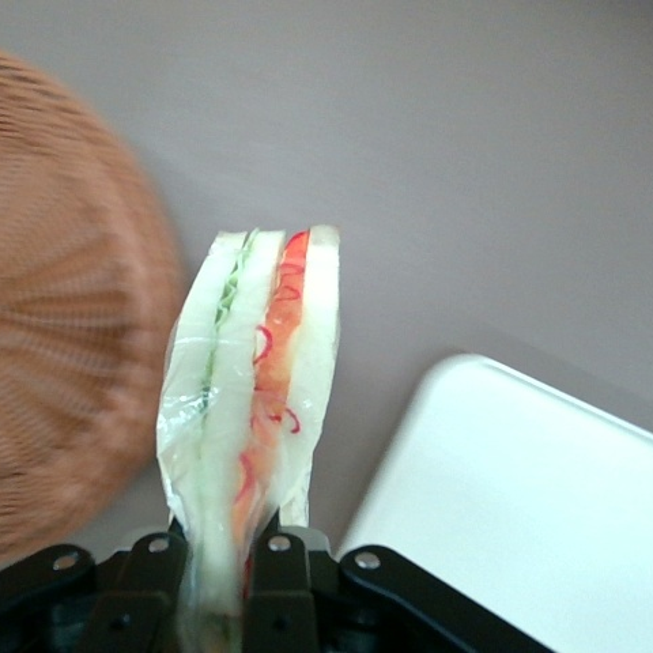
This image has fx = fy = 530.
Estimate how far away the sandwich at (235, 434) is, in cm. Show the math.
Actual span ~ 4.3 cm
Edges: (157, 421), (315, 448)
Span in pixels = sqrt((315 - 157)**2 + (448 - 421)**2) = 160 px
Depth = focal length * actual span / span in pixels = 530 * 4.3 / 160 = 14.2 cm
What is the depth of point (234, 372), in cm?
14.7
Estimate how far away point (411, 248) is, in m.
0.34
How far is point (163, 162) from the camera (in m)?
0.32
